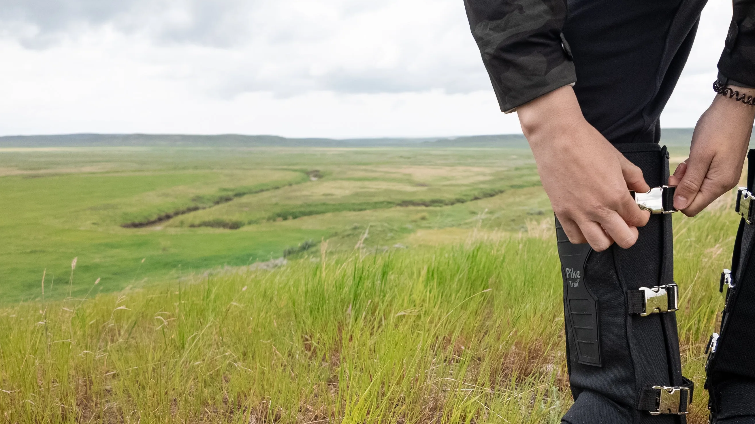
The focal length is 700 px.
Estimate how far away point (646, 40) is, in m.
0.942
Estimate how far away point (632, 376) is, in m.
0.944
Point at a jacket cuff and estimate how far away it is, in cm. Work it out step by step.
Position in the image: (536, 87)
Endpoints: (498, 103), (573, 70)
Size in pixels = sqrt((573 - 498)^2 + (103 - 70)^2) = 82 px
True size ≈ 10.0 cm
Depth = focal length * true size / size in pixels = 700 * 10.0 / 82 = 85.4 cm
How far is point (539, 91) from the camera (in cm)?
84.4
